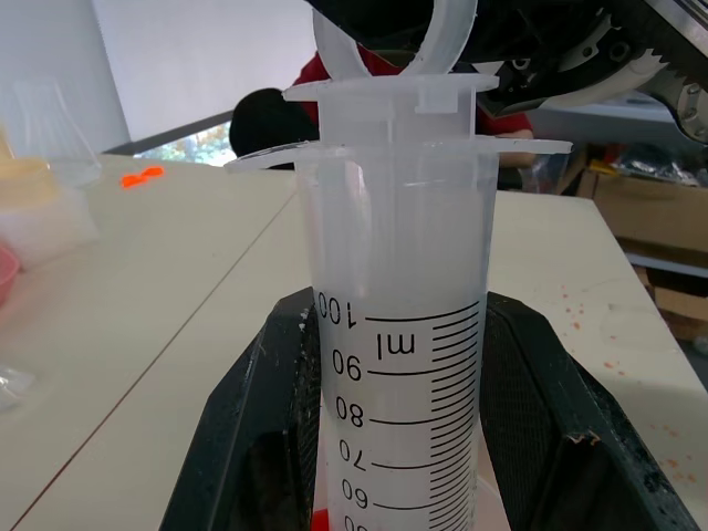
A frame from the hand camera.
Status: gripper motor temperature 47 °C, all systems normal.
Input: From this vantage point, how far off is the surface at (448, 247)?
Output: 7.3 centimetres
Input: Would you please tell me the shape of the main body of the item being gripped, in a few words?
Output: A long cylinder
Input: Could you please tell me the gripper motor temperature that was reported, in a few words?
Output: 47 °C
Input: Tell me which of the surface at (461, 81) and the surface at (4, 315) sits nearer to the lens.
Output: the surface at (461, 81)
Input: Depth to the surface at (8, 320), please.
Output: 35.1 centimetres
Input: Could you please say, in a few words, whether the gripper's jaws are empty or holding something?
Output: Holding something
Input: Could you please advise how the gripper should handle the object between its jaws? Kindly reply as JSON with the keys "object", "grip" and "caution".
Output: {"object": "plastic syringe", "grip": "hold the barrel gently from both sides", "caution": "avoid squeezing hard enough to deform the plastic or bumping the plunger"}
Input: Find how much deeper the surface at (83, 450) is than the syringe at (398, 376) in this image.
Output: 18.0 centimetres
